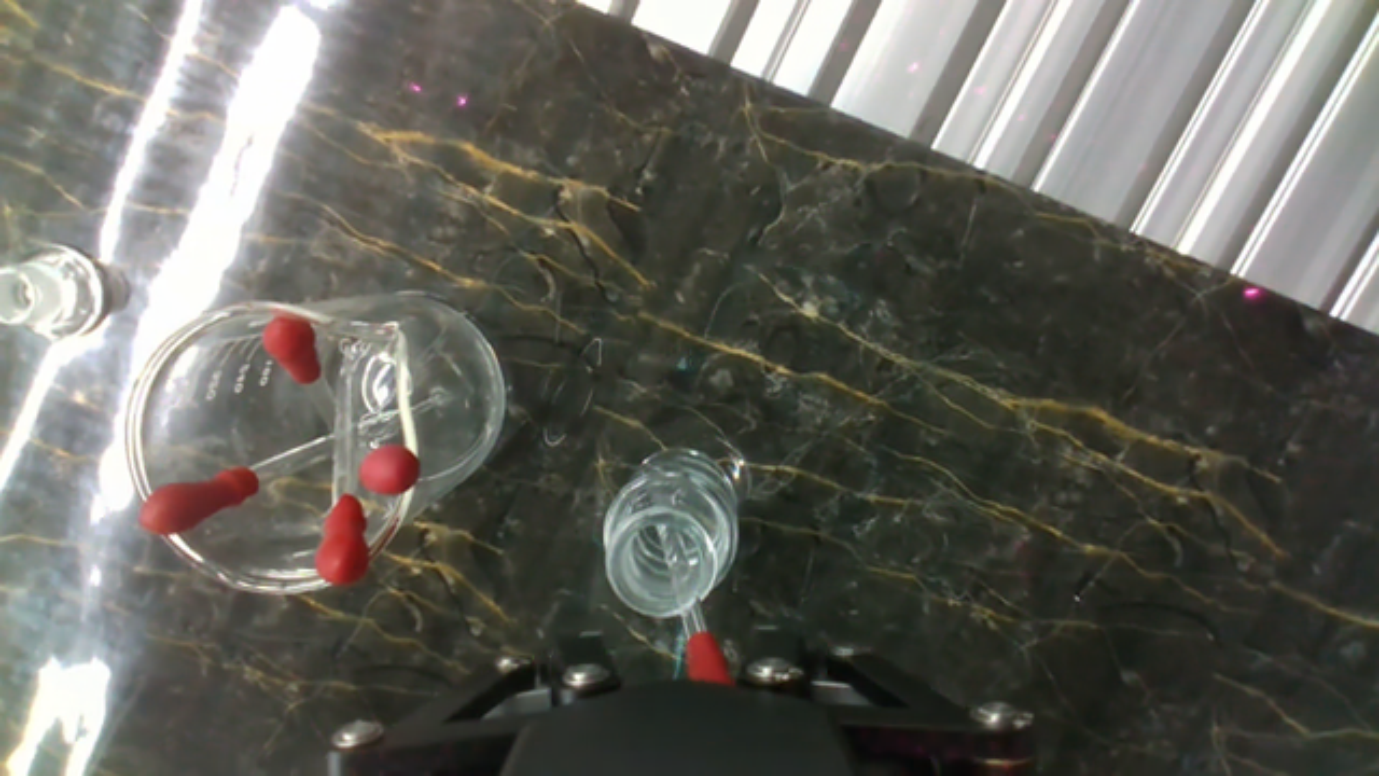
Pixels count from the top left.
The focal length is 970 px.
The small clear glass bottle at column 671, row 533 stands eight centimetres high.
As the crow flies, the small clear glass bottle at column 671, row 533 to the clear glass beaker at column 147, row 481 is fifteen centimetres.
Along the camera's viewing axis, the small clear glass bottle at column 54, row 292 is thirty-eight centimetres out.
